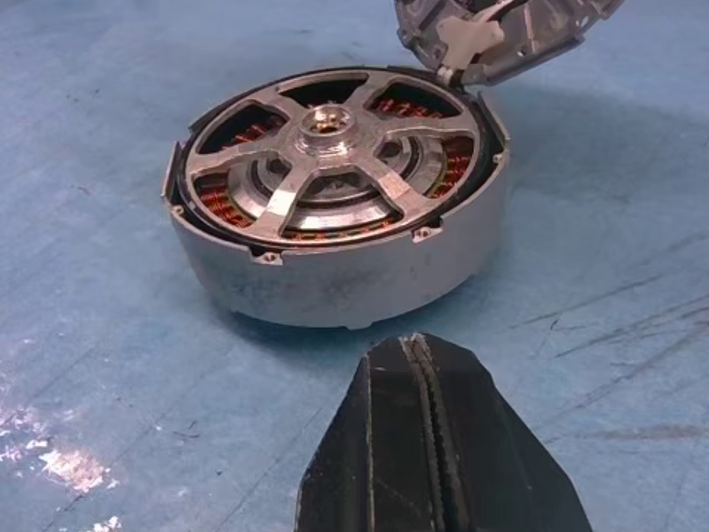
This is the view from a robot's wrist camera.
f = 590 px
Compare the depth of the point at (640, 343) and the point at (512, 3); which is closer to the camera? point at (640, 343)
how far away is the point at (452, 166) from the camera in this shot
Report lengths in centimetres. Digits only. 15.5
Estimate the camera's range to the point at (206, 120). Report lengths in centimetres. Digits only. 17.6
